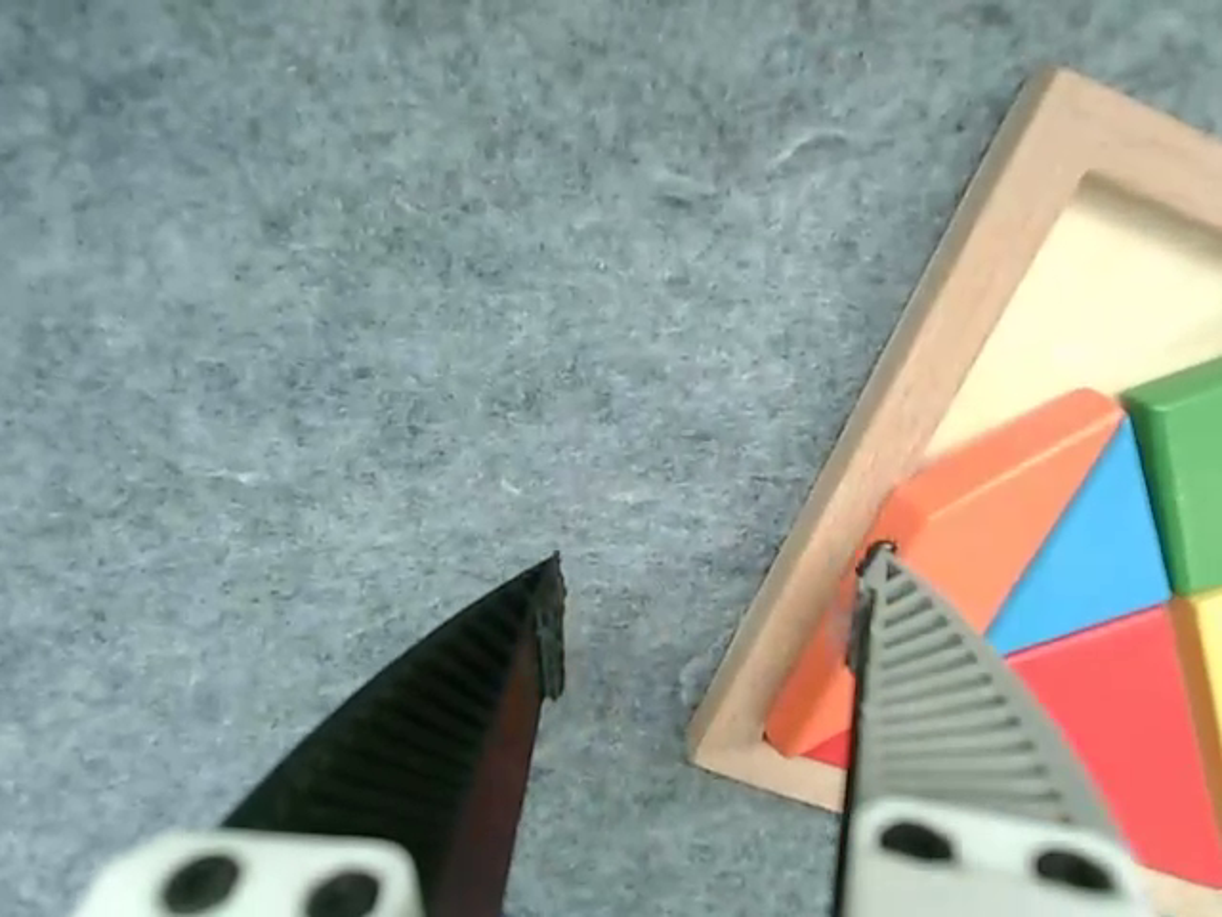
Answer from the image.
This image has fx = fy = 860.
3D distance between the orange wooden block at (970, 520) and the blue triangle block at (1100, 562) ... 0.03m.
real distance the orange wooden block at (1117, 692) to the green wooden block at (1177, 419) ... 0.05m.
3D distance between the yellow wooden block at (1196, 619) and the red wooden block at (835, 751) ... 0.06m.
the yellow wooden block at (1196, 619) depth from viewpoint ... 0.14m.
